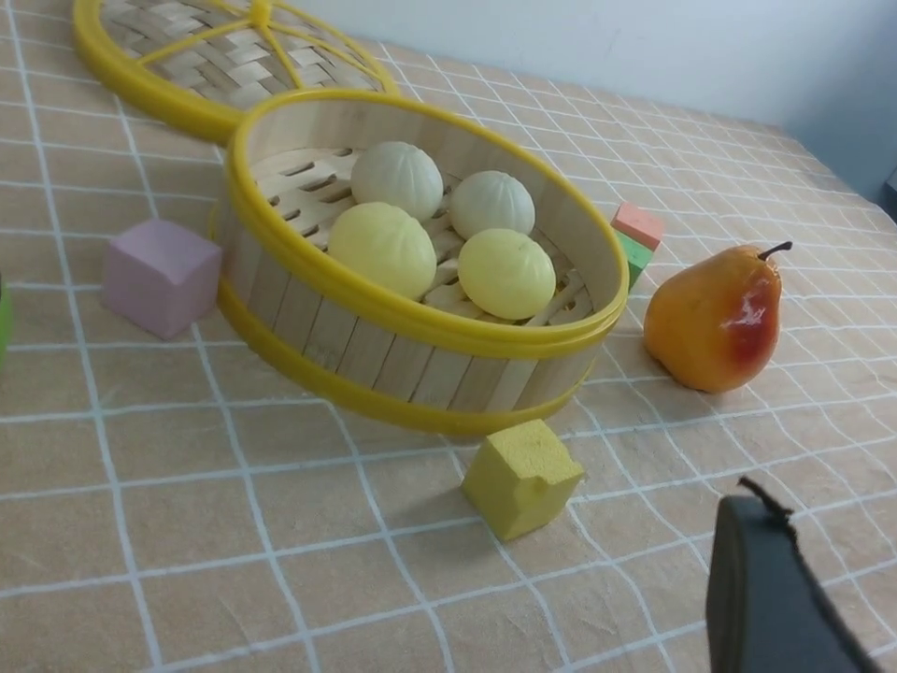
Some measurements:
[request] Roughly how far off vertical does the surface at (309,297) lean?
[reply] 1 degree
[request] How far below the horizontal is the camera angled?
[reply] 35 degrees
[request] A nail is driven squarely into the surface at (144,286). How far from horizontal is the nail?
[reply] 1 degree
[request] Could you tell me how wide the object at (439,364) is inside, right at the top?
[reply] 21.5 cm
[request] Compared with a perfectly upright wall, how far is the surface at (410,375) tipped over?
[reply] 1 degree
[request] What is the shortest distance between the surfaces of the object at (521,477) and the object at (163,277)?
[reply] 14.0 cm
